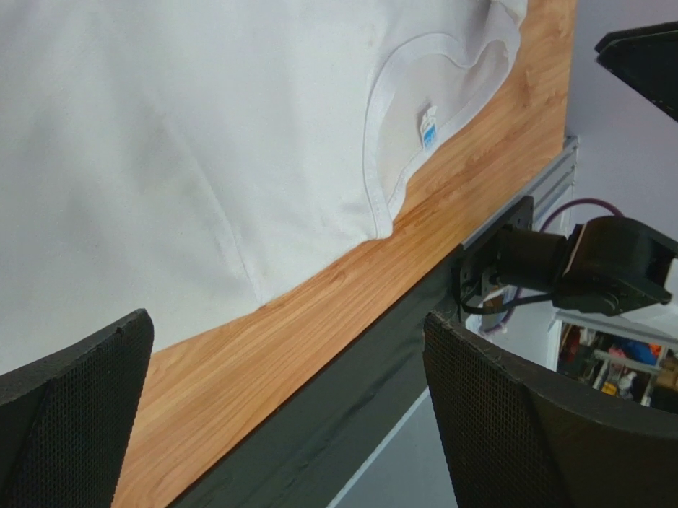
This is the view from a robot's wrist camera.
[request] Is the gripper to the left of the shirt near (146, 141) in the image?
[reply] no
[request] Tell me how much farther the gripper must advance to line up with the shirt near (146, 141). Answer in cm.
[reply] 8.7
